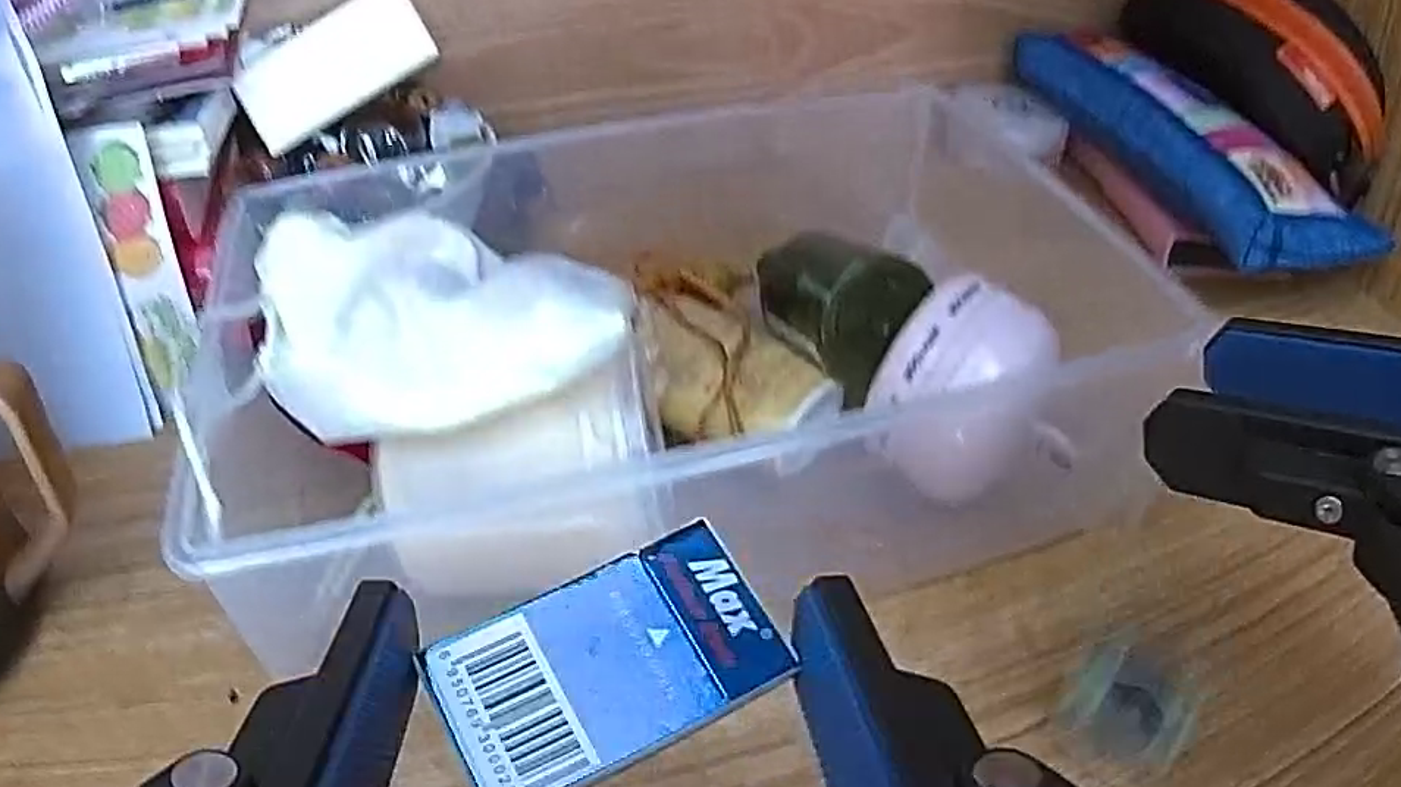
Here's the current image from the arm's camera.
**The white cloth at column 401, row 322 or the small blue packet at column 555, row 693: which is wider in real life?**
white cloth

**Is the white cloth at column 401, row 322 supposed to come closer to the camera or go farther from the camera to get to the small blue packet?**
closer

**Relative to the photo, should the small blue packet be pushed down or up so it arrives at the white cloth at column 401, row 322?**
up

